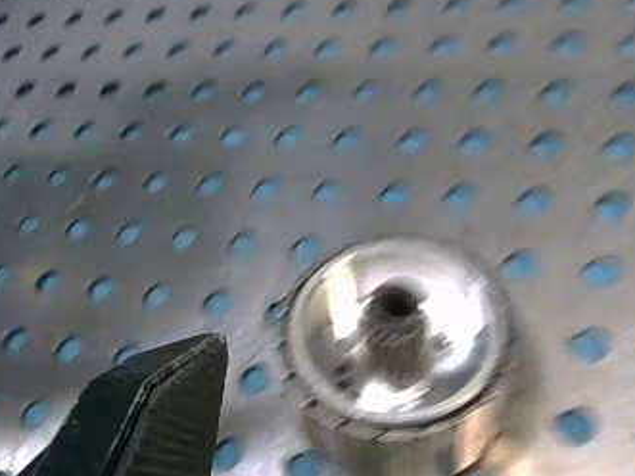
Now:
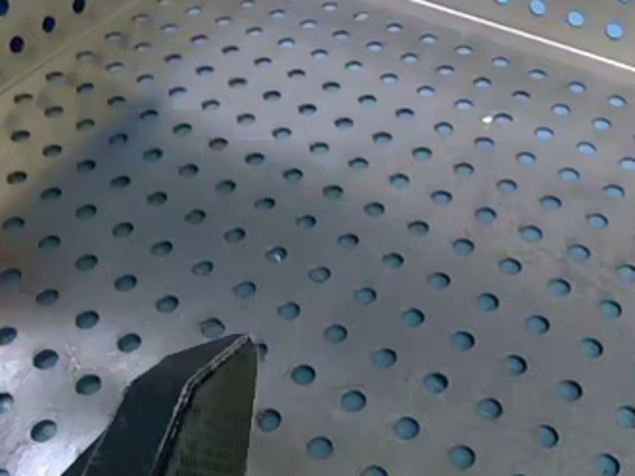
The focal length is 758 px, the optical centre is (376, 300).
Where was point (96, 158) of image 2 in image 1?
out of view
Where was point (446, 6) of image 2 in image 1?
out of view
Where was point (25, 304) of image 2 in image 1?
out of view
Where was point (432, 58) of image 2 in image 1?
out of view
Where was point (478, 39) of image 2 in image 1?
out of view
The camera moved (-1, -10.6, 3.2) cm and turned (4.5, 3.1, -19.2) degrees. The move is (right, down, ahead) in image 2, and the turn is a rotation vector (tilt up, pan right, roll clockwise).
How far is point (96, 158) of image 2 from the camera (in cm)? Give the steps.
Match in image 1: out of view, so can't triangulate
Depth ≈ 24.2 cm
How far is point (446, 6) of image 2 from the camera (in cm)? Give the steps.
Match in image 1: out of view, so can't triangulate
Depth ≈ 28.9 cm
